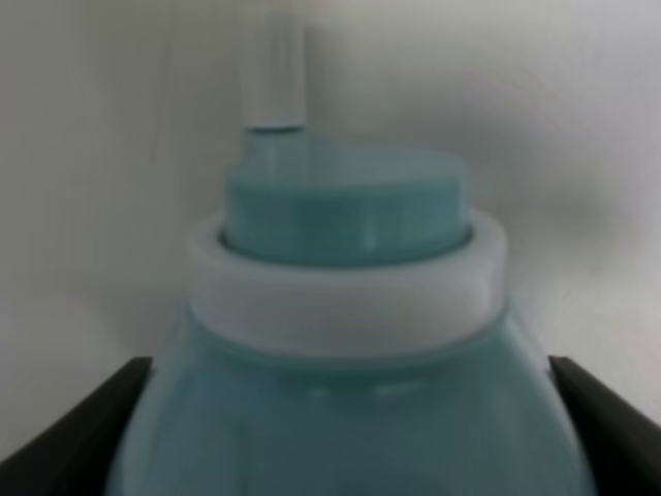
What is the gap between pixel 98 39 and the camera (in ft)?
0.44

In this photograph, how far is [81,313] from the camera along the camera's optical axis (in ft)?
0.51

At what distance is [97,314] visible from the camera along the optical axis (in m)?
0.15

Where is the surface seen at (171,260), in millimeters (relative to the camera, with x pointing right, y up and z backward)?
(-37, -2, -148)

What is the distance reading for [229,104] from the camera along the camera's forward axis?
0.13 m

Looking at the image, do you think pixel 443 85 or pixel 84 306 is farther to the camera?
pixel 84 306

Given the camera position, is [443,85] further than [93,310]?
No

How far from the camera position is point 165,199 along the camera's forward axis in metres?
0.14

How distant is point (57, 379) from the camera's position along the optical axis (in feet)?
0.53

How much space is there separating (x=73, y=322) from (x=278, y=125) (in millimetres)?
72

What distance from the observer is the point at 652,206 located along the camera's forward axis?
0.13m

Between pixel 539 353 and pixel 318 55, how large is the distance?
8.0 centimetres

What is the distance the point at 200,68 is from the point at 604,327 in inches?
4.02

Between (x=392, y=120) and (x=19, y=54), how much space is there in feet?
0.27

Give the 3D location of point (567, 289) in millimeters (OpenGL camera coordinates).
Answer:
(51, -8, -134)

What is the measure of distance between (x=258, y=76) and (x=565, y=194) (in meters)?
0.07

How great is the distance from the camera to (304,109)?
0.431 ft

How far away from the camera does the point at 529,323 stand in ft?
0.45

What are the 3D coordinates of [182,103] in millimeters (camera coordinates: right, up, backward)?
(-31, 32, -134)

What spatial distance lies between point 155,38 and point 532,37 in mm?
76
